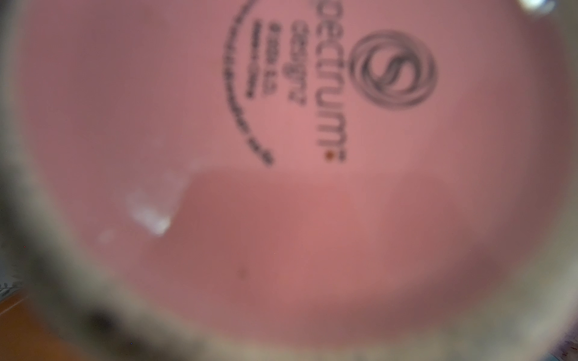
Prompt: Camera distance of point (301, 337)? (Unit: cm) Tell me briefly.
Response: About 5.4 centimeters from the camera.

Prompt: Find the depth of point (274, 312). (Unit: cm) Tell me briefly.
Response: 5.1 centimeters.

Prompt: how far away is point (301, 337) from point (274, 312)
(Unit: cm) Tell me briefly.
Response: Approximately 1.1 centimeters.

